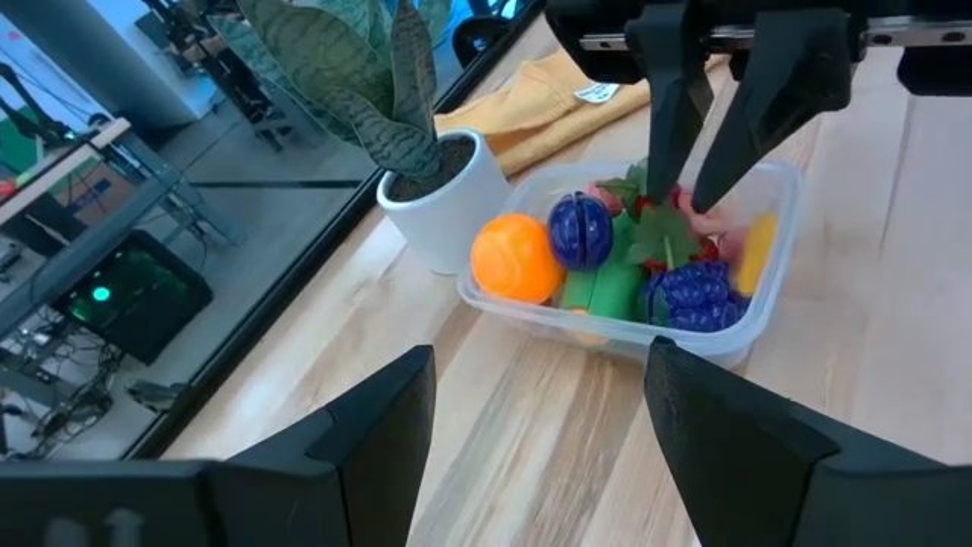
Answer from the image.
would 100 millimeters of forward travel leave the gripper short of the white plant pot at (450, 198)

yes

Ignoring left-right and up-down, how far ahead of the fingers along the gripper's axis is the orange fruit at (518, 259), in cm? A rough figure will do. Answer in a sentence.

The along-axis distance from the fingertips to the orange fruit at (518, 259) works out to 16 centimeters.

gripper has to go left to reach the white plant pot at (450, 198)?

yes

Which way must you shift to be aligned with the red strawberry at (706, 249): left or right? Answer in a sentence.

To grasp the red strawberry at (706, 249), the jaws have to slide right.

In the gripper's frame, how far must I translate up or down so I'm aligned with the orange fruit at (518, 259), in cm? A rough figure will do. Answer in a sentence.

The TCP, moving up or down in the gripper's frame to center on the orange fruit at (518, 259), needs to go 3 centimeters down.

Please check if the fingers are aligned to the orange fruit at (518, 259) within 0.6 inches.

no

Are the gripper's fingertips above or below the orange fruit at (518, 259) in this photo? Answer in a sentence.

The gripper's fingertips appear below the orange fruit at (518, 259) in the photo.

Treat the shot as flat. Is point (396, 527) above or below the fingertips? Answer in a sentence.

Point (396, 527) appears below the fingertips in the shot.

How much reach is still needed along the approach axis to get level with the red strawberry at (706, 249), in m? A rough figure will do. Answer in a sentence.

In the gripper's forward direction, the gap from the tips to the red strawberry at (706, 249) measures 0.16 meters.

